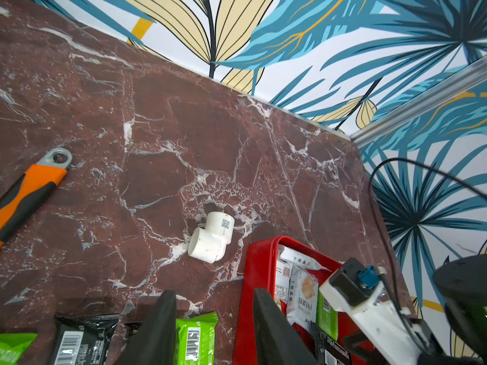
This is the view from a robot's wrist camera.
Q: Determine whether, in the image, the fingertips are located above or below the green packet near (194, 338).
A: above
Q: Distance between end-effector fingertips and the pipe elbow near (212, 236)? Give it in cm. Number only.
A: 15.5
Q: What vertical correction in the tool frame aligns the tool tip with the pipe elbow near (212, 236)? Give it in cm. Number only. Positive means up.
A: -8.1
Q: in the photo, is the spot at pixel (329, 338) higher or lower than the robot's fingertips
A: lower
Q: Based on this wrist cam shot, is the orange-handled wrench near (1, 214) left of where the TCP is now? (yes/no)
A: yes
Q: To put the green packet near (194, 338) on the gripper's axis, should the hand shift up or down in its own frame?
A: down
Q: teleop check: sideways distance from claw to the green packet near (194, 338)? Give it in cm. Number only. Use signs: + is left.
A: 2.0
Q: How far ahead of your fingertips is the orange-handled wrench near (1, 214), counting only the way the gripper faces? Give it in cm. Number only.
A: 8.7
